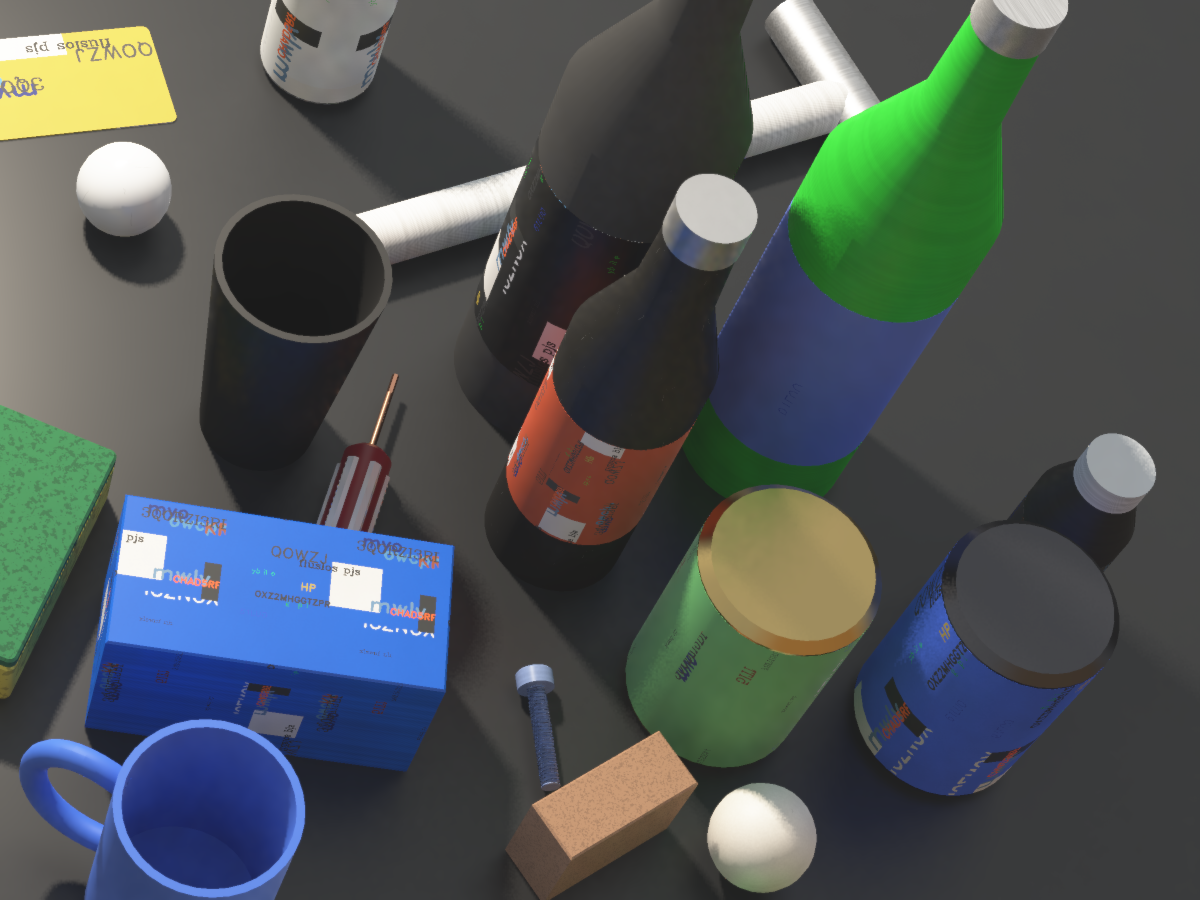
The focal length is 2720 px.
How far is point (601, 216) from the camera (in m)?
1.034
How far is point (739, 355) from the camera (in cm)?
111.9
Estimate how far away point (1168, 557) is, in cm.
122.4
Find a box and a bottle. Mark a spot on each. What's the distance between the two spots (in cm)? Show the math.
Box: pixel (272, 632), depth ≈ 100.3 cm
Bottle: pixel (620, 397), depth ≈ 101.2 cm
Difference across the image ≈ 15.5 cm
Depth difference = 101.2 - 100.3 = 0.9 cm
Distance = sqrt(difference across the image^2 + depth difference^2) = sqrt(15.5^2 + 0.9^2) = 15.5 cm
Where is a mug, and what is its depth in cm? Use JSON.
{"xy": [179, 813], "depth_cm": 101.7}
